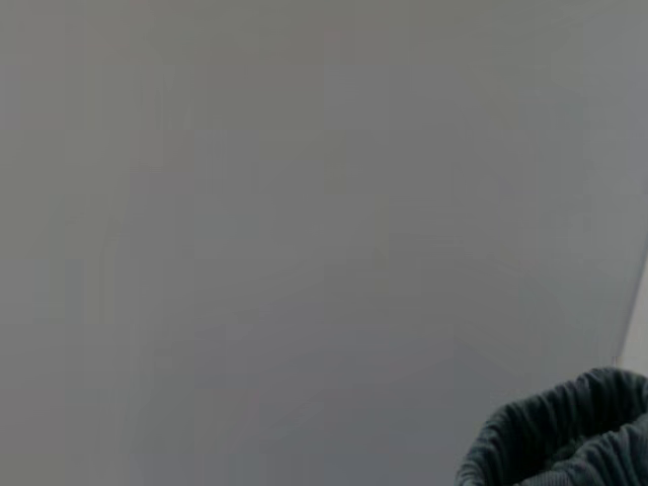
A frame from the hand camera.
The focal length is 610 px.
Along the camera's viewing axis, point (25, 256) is 14.2in out.
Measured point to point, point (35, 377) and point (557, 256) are 13.5in apart.
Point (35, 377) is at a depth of 15.3in.
